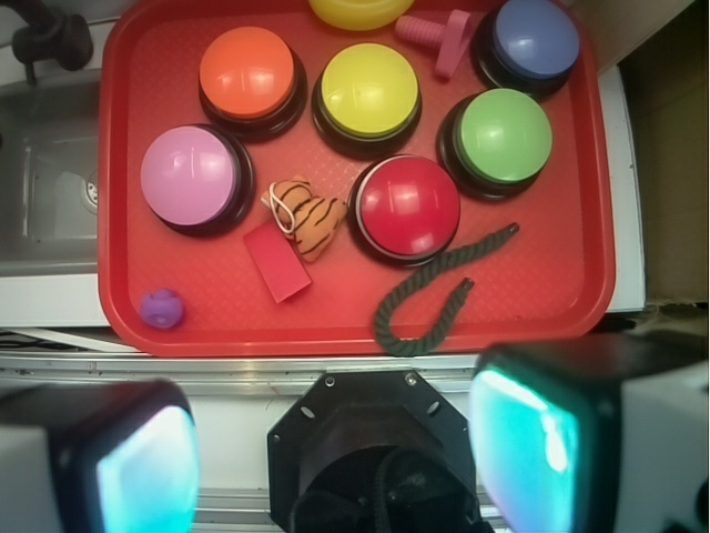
Can you tell how far the red button at (407, 204) is from the camera? Give it in mm. Just the number.
255
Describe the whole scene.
A red tray sits on a white surface beside a grey sink, holding several round buttons with black bases in different colours. Among them are a striped orange toy, a red block, a dark rope, a small purple ball and a pink screw-like piece. Dark gripper parts with glowing blue-green pads show along the bottom edge.
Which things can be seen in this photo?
Coloured buttons, striped toy, red block, rope, purple ball, pink screw, yellow object, tray, sink, faucet
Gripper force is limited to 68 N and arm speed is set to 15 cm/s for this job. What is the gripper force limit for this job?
68 N
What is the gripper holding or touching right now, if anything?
The gripper isn't holding anything; its fingers are open and empty.
